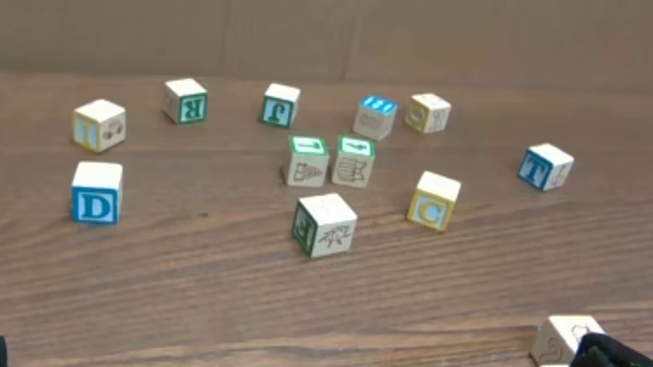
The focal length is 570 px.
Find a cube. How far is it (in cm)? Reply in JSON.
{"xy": [545, 168], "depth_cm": 50.2}
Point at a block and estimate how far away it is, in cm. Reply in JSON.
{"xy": [323, 229], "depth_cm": 37.3}
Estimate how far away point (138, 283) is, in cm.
33.9
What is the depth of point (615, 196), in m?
0.52
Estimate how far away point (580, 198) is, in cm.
51.0
